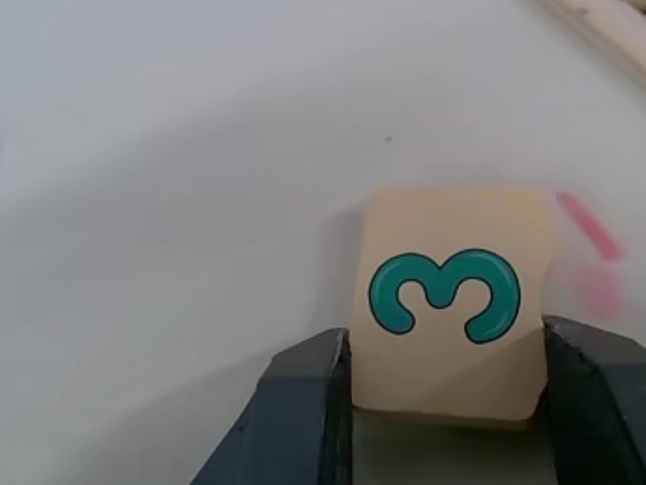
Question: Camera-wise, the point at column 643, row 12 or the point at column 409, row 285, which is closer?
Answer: point at column 409, row 285

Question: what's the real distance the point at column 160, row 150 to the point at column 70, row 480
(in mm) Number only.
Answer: 63

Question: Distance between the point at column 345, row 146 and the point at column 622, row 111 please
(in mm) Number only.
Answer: 50

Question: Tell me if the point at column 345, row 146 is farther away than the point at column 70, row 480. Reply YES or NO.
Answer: YES

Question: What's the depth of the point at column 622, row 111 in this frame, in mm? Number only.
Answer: 128

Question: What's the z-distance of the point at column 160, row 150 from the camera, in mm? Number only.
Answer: 144

